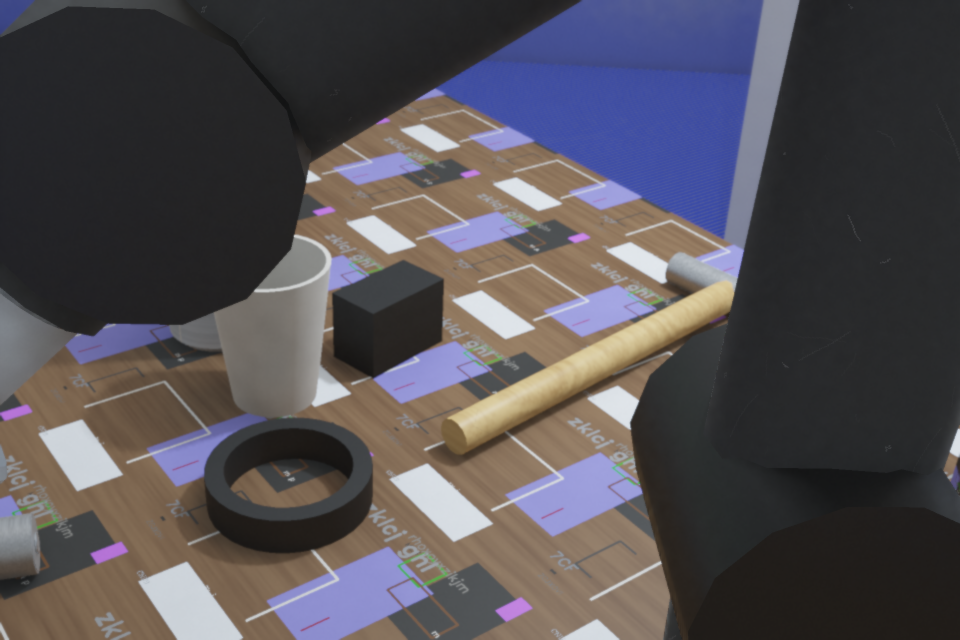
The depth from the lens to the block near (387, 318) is 803mm.
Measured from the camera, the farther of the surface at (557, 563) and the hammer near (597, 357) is the hammer near (597, 357).
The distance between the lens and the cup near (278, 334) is 732mm.
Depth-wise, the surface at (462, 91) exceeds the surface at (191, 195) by 3194mm.
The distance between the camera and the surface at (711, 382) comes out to 416mm.
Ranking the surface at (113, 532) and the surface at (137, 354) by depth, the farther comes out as the surface at (137, 354).
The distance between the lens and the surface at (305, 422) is 728mm.
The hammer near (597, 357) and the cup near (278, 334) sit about 222mm from each other.
